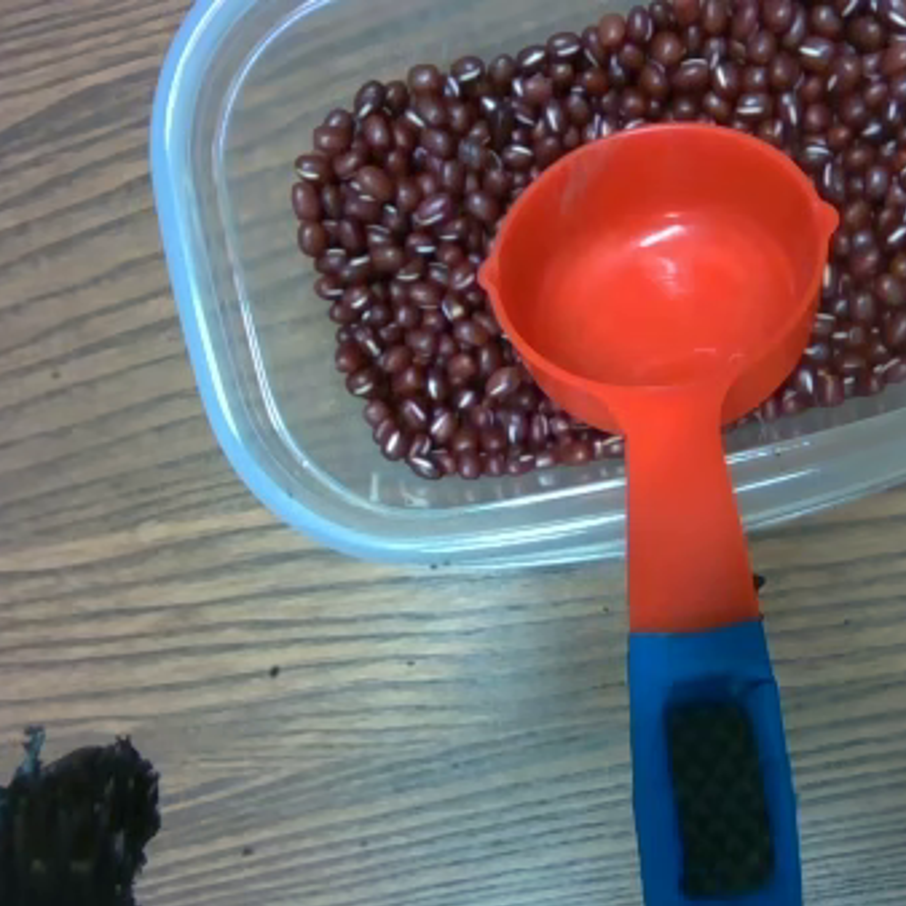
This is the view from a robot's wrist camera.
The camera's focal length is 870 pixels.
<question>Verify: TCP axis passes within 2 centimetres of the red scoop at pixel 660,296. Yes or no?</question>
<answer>No.</answer>
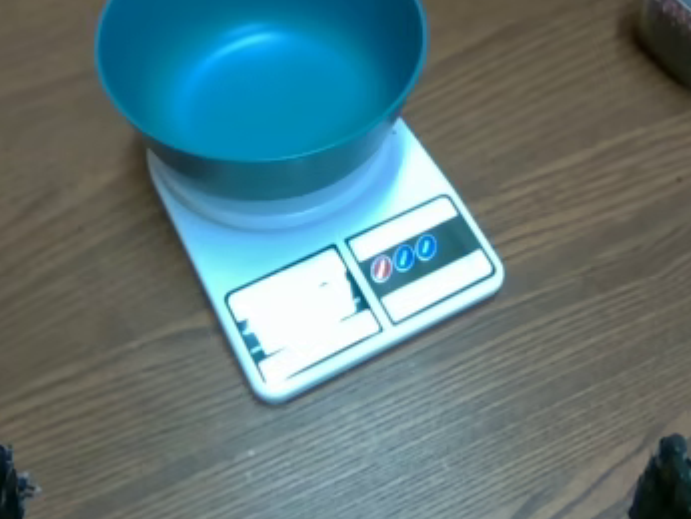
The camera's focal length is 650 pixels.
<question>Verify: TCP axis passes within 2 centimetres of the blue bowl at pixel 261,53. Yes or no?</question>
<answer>No.</answer>
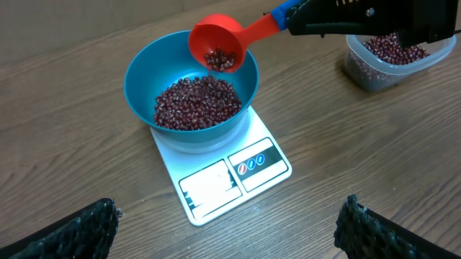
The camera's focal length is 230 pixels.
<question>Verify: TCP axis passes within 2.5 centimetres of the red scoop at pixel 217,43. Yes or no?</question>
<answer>No.</answer>
